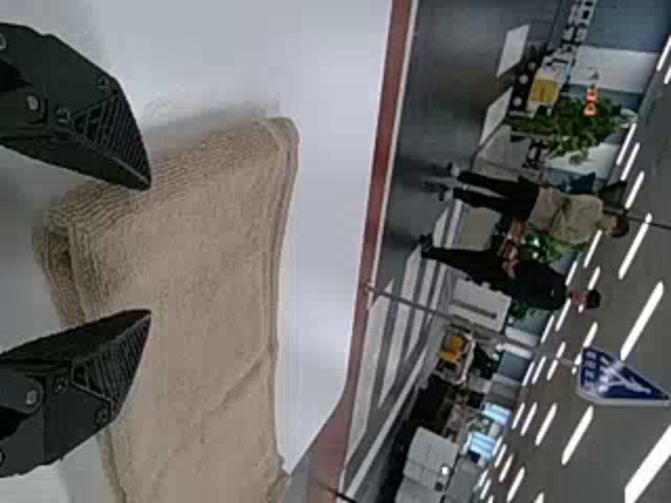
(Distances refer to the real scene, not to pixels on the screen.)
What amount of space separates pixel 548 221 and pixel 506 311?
10.167ft

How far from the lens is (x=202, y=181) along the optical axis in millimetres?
238

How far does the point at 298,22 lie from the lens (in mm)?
323

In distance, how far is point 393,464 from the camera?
27.186 feet

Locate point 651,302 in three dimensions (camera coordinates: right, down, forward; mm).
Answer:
(4151, 678, 6178)

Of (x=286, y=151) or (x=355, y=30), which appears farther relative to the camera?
(x=355, y=30)

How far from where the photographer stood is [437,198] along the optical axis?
515.0cm

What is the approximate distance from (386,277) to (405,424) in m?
5.319

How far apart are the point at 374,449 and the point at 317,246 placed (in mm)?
6440

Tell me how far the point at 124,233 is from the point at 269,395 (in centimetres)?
27.0

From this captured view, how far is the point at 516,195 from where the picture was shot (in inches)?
197.43

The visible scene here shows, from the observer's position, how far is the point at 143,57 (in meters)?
0.219

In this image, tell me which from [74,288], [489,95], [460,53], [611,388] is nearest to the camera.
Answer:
[74,288]

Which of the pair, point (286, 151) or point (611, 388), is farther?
point (611, 388)

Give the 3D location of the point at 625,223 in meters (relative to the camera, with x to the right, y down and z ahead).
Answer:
(2.931, -0.287, 4.729)

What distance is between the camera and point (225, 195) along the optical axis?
0.257 m

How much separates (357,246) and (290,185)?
267 millimetres

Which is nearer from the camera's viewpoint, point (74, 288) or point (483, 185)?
point (74, 288)

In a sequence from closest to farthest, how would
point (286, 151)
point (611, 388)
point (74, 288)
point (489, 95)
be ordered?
1. point (74, 288)
2. point (286, 151)
3. point (611, 388)
4. point (489, 95)

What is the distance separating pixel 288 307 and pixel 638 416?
20.375 feet

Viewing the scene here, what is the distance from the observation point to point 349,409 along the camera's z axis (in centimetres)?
450.9

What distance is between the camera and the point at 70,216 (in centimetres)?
19.0

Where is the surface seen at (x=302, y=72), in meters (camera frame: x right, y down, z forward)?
(-0.026, -0.139, 0.349)
